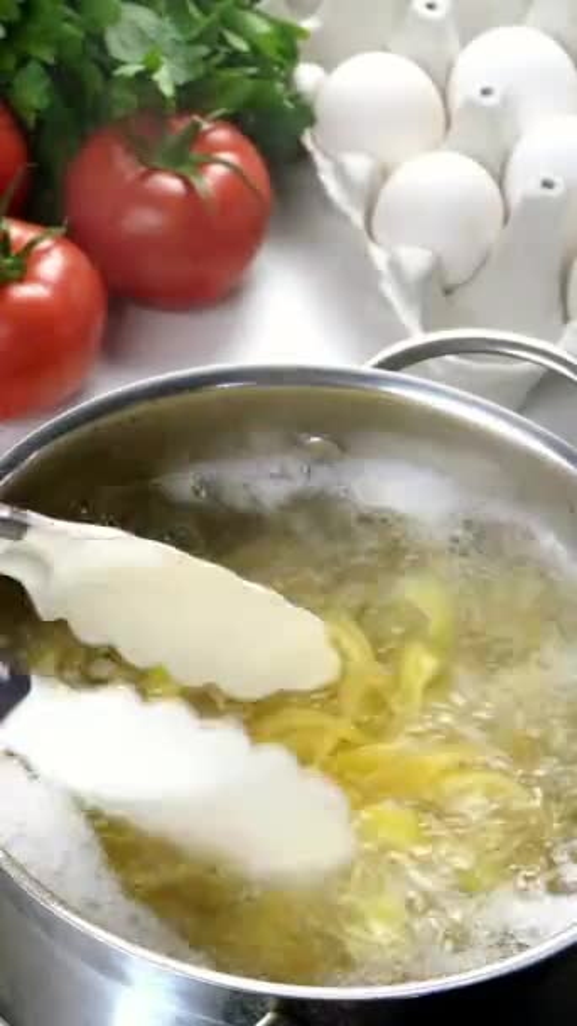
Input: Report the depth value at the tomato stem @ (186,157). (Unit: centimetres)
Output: About 93.2 cm from the camera.
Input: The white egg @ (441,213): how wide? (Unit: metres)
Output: About 0.046 m, judging by the image.
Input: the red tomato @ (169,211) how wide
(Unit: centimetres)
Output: Around 7.5 cm, I'd say.
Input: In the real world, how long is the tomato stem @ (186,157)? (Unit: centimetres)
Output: close to 5.6 cm
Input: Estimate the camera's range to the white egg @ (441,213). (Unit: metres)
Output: About 0.929 m.
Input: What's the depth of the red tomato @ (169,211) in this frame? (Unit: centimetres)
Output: Maybe 92.7 cm.
